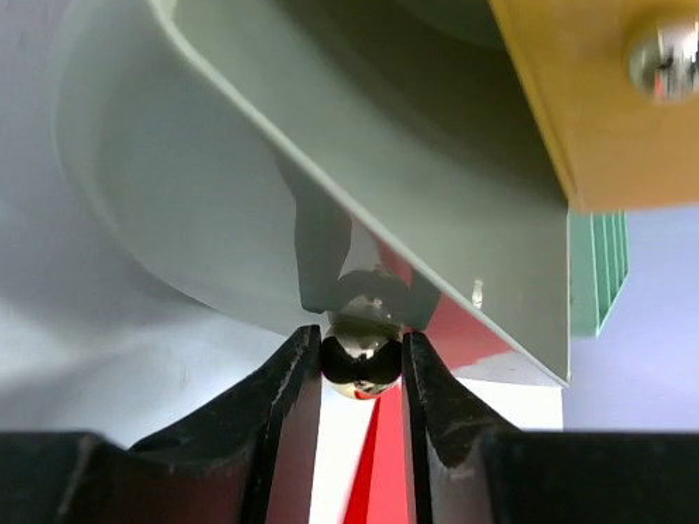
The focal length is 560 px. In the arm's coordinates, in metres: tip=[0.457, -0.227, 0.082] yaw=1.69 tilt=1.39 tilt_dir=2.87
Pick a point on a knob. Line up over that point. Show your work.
Knob: at (672, 55)
Where the gripper would land: (362, 342)
Gap right in the image ≈ 0.005 m
Gap up in the image ≈ 0.067 m
Image right, in the arm's axes = (cos(yaw), sin(yaw)) = (cos(1.69), sin(1.69)) = (-0.119, 0.993)
Image up, in the arm's axes = (-sin(yaw), cos(yaw)) = (-0.993, -0.119)
Move = gap right · image right + gap up · image up = 0.005 · (-0.119, 0.993) + 0.067 · (-0.993, -0.119) = (-0.067, -0.003) m
New position = tip + move = (0.457, -0.227) + (-0.067, -0.003) = (0.390, -0.230) m
Distance to move = √((-0.067)² + (-0.003)²) = 0.067 m
Already lined up (within 0.02 m)? 0.067 ≥ 0.02, so no
